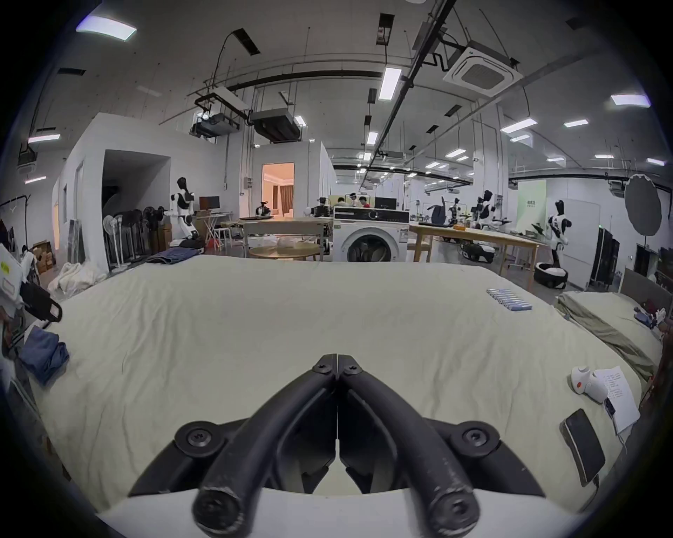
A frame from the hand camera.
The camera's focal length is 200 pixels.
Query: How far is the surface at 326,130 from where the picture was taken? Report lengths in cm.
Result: 790.5
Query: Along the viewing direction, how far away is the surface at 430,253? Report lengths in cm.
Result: 251.4
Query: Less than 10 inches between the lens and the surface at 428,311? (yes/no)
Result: No.
